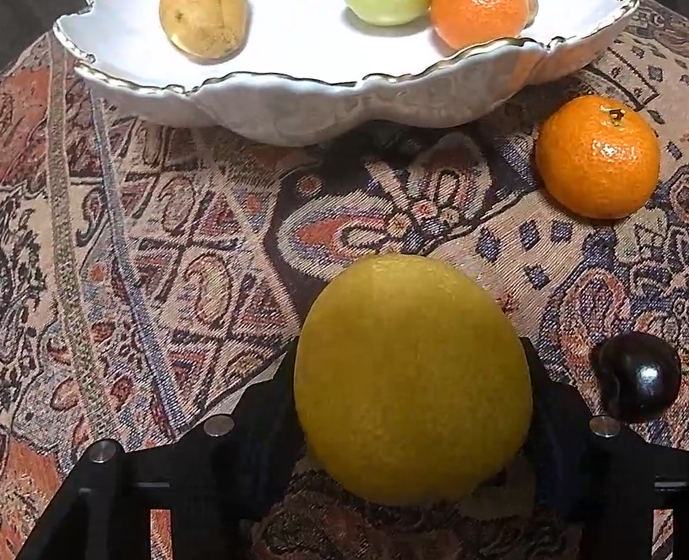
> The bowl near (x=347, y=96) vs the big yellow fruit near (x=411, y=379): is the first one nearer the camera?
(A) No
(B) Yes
(A) No
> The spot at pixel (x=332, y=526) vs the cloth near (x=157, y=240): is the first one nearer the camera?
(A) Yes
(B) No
(A) Yes
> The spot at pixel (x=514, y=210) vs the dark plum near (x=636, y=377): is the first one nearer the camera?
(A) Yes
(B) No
(B) No
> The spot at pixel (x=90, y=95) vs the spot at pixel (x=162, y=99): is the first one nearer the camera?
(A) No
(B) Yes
(A) No
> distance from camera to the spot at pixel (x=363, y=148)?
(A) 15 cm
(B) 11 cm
(A) 15 cm
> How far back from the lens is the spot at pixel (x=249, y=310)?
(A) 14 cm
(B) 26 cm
(A) 14 cm
